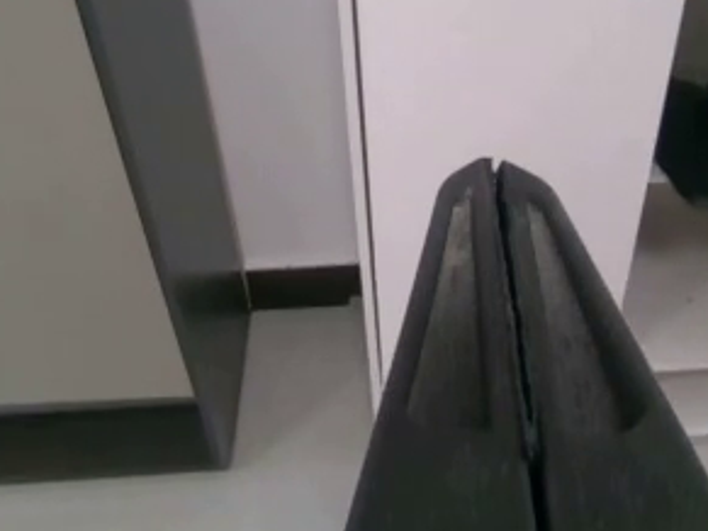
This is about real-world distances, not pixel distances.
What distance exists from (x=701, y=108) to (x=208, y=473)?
0.589m

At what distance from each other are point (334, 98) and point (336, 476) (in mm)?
376

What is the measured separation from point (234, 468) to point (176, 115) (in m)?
0.360

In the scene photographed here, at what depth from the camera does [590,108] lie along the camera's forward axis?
1.752 ft

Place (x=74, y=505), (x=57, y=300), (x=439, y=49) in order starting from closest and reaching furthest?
(x=439, y=49) → (x=57, y=300) → (x=74, y=505)

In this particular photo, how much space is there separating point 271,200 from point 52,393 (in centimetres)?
29.5

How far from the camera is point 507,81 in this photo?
20.55 inches

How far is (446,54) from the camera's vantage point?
50.9cm

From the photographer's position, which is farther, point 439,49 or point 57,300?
point 57,300

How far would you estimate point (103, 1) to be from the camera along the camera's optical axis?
0.514 meters

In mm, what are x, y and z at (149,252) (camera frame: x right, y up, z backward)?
(-154, 11, -626)

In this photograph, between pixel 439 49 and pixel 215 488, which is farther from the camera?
pixel 215 488

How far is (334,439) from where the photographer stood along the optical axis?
835 mm

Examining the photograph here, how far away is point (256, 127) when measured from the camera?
825mm

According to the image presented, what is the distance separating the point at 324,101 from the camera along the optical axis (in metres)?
0.802

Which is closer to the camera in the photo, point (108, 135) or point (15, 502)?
point (108, 135)

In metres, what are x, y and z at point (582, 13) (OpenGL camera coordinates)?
(0.148, 0.162, -0.487)

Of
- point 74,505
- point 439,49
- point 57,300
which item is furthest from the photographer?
point 74,505

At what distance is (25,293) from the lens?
2.137ft

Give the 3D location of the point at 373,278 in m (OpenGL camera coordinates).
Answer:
(0.018, -0.010, -0.641)

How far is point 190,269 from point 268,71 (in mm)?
215

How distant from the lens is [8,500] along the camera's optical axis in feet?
2.689

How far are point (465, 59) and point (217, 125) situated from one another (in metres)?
0.378
